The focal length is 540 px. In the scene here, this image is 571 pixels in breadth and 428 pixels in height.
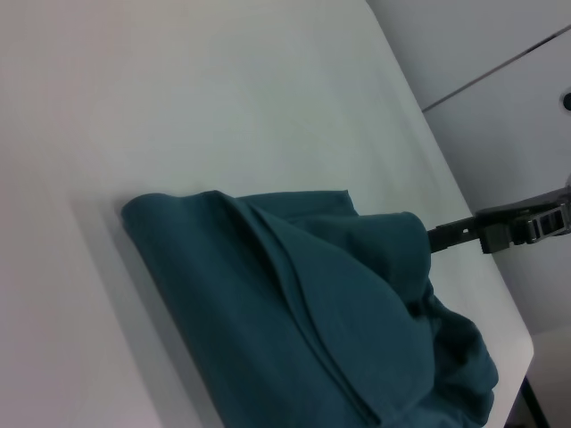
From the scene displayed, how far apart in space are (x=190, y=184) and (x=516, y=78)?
0.62 m

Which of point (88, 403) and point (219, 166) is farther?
point (219, 166)

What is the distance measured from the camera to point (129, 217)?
0.982ft

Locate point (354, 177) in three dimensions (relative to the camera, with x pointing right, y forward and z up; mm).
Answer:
(77, 554, 41)

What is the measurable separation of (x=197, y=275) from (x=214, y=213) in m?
0.05

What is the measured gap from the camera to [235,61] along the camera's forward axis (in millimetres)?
466

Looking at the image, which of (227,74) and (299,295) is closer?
(299,295)

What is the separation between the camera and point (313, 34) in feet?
2.06

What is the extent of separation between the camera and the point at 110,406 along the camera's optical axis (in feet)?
0.82

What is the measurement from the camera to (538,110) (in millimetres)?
786

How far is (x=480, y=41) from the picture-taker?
810 mm

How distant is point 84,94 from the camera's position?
31.7 cm

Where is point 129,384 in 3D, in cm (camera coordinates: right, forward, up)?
(-7.1, 26.1, -8.0)

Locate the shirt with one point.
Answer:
[294,312]

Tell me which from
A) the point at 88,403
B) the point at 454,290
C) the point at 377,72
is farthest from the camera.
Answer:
the point at 377,72

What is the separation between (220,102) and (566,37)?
0.57m

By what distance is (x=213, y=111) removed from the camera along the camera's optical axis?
41.0 centimetres

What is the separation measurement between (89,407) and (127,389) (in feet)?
0.07
